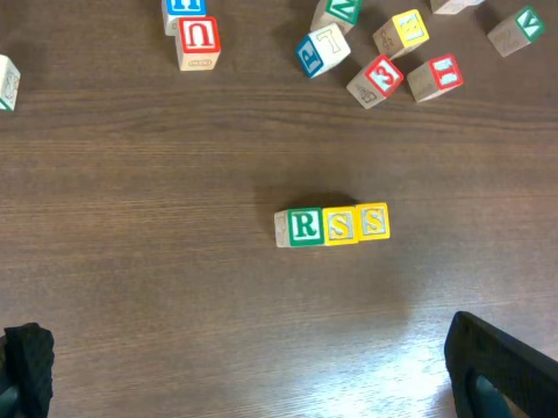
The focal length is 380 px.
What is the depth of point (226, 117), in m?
0.324
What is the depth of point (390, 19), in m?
0.340
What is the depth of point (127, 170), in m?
0.301
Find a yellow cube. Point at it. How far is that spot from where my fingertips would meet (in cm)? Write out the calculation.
Where the fingertips would meet: pixel (233, 343), depth ≈ 9.5 cm
Yellow cube: pixel (372, 213), depth ≈ 31.7 cm
Forward = object depth − fingertip depth = 31.7 − 9.5 = 22.2 cm
Right of the fingertips ≈ 11.4 cm
Down from the fingertips ≈ -3.1 cm
Total distance = √(forward² + right² + down²) = √(22.2² + 11.4² + (-3.1)²) = 25.1 cm
